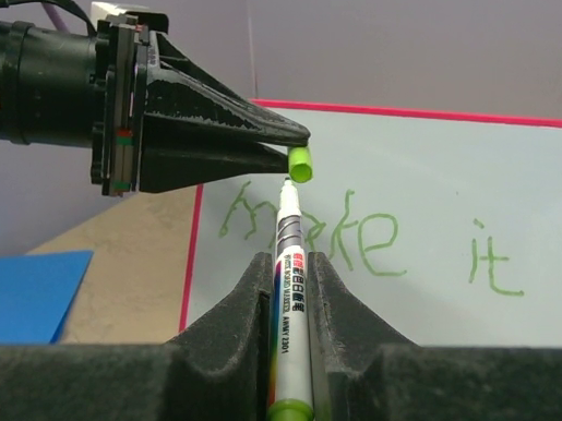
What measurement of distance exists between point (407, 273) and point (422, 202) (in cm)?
5.4

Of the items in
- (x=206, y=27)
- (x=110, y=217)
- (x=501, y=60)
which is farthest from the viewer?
(x=206, y=27)

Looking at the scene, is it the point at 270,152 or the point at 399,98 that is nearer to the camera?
the point at 270,152

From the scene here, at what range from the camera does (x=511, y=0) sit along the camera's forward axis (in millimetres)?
590

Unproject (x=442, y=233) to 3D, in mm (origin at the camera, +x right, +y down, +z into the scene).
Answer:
(119, 17, 345)

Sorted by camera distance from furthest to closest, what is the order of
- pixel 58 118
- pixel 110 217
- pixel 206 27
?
pixel 206 27 > pixel 110 217 > pixel 58 118

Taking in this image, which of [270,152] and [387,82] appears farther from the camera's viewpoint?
[387,82]

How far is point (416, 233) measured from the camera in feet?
1.150

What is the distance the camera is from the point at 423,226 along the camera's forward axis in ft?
1.146

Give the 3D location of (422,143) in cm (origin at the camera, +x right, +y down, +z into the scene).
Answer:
(10.7, -5.0, 35.4)

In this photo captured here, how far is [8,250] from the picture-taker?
2.213ft

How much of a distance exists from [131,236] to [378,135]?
448mm

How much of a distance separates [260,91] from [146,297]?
52.1 cm

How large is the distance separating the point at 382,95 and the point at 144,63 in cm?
62.2

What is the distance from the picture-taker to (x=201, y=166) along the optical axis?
234mm

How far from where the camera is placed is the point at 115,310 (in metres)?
0.568

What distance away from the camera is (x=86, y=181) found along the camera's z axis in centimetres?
73.1

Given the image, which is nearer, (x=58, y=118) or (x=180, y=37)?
(x=58, y=118)

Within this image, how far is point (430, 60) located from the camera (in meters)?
0.696

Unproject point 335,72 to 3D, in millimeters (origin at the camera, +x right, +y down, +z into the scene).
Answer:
(95, -238, 816)

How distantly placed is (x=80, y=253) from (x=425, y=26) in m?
0.584

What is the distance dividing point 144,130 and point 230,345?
16.7 centimetres

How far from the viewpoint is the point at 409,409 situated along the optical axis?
3.7cm
